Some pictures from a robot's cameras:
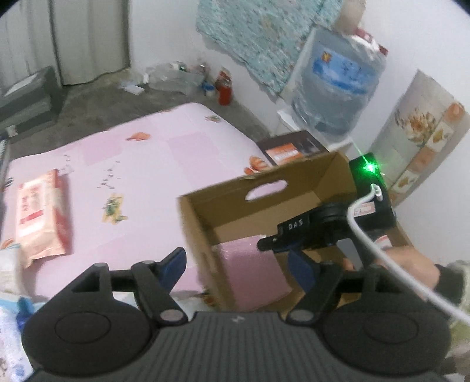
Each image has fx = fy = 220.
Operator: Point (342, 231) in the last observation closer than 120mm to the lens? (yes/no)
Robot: No.
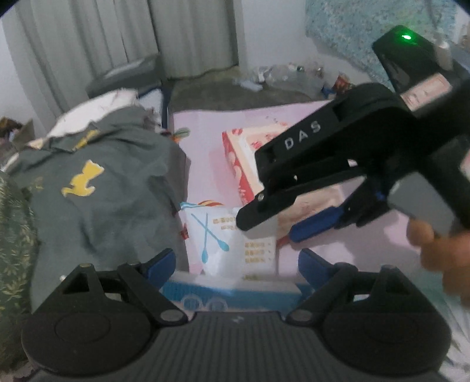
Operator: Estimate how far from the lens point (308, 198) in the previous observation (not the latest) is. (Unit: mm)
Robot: 420
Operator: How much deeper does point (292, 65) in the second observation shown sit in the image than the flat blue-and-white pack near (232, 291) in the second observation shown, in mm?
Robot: 1380
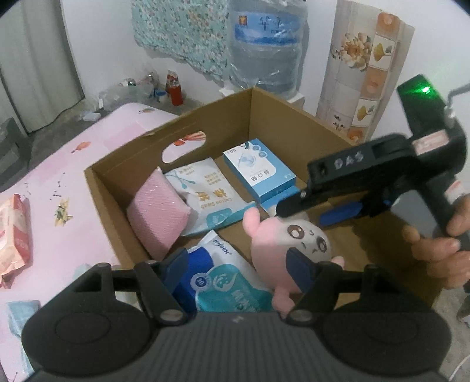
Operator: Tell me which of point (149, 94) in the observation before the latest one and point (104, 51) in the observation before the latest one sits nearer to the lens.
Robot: point (149, 94) in the observation before the latest one
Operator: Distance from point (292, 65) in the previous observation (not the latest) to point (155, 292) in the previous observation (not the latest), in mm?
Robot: 1911
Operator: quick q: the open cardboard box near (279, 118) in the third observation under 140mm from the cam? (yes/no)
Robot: No.
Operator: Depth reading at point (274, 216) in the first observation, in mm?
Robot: 385
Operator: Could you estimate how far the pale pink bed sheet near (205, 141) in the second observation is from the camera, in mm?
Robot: 373
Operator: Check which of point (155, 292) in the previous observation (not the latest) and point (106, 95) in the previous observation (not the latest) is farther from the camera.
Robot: point (106, 95) in the previous observation (not the latest)
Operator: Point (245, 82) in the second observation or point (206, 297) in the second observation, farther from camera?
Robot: point (245, 82) in the second observation
